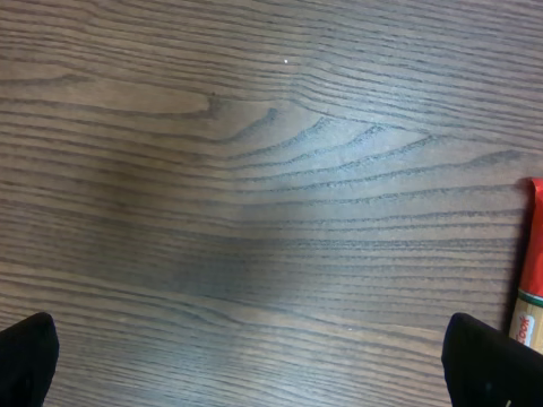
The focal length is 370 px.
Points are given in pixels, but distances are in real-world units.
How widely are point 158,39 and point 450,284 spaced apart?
0.762ft

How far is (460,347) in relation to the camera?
0.08m

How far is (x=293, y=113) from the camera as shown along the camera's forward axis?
0.22 m

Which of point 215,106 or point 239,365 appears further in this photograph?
point 239,365

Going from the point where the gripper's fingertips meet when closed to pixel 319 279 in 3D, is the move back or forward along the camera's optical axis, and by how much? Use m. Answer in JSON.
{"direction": "forward", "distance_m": 0.138}

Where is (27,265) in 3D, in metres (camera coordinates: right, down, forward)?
(-0.155, 0.039, 0.221)

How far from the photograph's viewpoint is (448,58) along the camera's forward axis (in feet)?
0.72

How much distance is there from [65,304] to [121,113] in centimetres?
12.7

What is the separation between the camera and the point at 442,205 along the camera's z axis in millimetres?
231

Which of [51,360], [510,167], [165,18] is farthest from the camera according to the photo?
[510,167]

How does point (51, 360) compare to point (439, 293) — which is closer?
point (51, 360)

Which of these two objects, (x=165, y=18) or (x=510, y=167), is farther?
(x=510, y=167)

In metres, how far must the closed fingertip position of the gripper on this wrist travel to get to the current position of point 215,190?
0.14

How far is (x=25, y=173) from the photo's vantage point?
21.3 cm

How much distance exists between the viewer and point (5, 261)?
22.0cm

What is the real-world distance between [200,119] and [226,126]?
0.63 inches

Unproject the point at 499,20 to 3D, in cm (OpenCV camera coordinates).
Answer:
(13.0, -10.5, 21.9)

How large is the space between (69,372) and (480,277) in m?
0.27

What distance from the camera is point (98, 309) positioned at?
0.23 metres

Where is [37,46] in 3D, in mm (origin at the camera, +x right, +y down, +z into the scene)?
(-137, -92, 204)

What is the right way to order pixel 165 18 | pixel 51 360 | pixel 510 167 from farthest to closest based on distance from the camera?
pixel 510 167 → pixel 165 18 → pixel 51 360

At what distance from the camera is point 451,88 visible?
22.2 centimetres

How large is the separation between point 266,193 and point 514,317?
6.61 inches

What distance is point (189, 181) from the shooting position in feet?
0.72

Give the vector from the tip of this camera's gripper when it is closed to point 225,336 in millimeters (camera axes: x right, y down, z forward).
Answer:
(-22, 52, 140)

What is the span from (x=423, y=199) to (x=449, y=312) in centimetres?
7.6

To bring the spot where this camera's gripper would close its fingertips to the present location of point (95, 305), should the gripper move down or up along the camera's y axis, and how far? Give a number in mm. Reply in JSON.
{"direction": "down", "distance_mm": 32}
